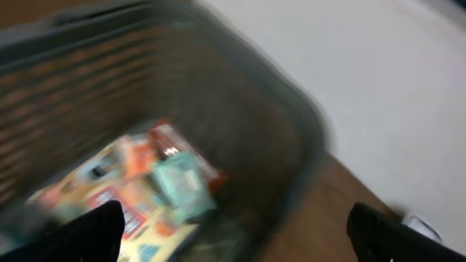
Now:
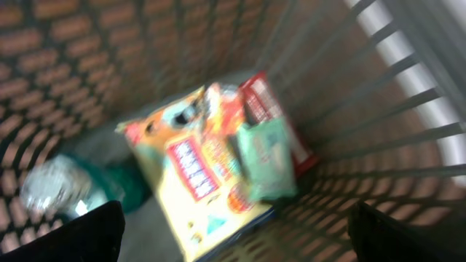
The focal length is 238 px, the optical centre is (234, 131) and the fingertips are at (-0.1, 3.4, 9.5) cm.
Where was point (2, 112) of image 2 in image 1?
out of view
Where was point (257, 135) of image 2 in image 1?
[171, 167]
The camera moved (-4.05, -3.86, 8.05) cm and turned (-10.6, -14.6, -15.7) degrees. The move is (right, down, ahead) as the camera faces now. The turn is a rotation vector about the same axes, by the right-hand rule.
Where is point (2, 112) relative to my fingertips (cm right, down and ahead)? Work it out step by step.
Same point in image 1: out of view, so can't triangulate
Depth ~ 22.4 cm
Right of the camera ~ -22.2 cm
Down from the camera ~ -1.8 cm
Offset = (right, down, depth) - fingertips = (-22.2, -1.8, 22.4) - (-0.1, 3.4, 9.5) = (-22.1, -5.2, 12.9) cm
Between the fingers? no
